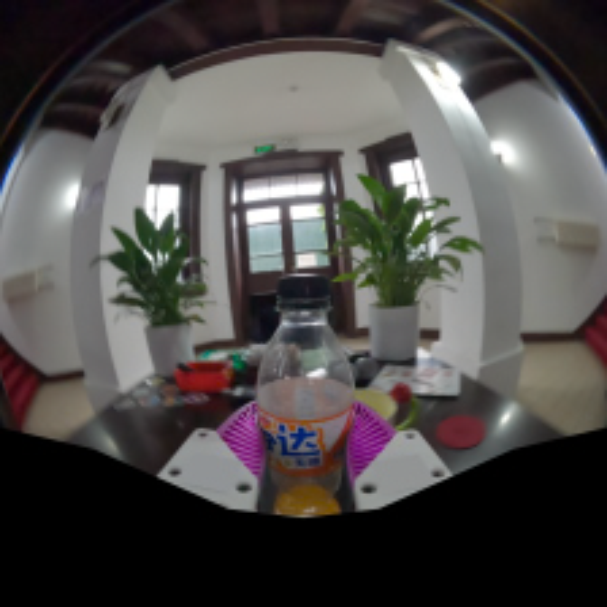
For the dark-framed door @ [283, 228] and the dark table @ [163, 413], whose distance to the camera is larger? The dark-framed door.
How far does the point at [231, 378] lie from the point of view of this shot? 1.9 feet.
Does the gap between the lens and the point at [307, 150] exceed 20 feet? No.
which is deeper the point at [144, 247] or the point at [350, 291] The point at [350, 291].
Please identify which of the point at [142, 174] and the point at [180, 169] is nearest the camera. The point at [142, 174].
